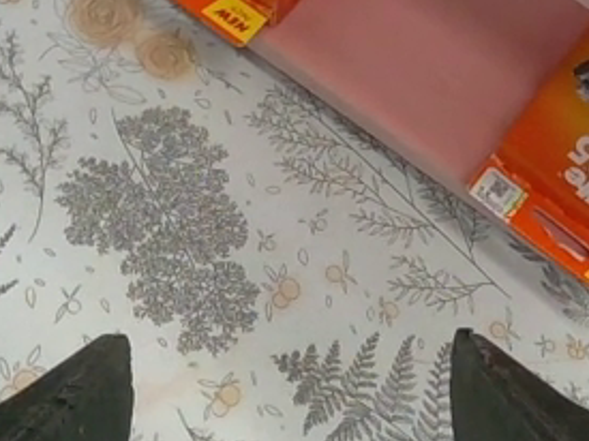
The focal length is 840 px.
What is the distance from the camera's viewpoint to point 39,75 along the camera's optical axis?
43.9cm

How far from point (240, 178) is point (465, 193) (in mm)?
114

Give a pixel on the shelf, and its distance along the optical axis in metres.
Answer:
[470, 1], 0.449 metres

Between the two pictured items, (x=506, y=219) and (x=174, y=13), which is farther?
(x=174, y=13)

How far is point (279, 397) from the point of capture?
40.3cm

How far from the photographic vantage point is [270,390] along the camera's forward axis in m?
0.40

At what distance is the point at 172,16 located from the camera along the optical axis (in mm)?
459

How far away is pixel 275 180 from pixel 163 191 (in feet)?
0.19

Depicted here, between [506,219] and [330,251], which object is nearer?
[506,219]

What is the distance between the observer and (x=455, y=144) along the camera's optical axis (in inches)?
16.63

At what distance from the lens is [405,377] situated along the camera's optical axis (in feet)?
1.35

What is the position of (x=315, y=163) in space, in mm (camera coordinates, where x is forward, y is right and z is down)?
(442, 11, -29)

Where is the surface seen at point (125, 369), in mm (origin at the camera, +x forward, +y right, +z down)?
(144, -29, 26)

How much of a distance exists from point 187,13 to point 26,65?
0.09 metres

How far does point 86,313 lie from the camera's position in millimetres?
404

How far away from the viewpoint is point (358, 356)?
413 millimetres

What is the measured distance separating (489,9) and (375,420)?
0.731ft
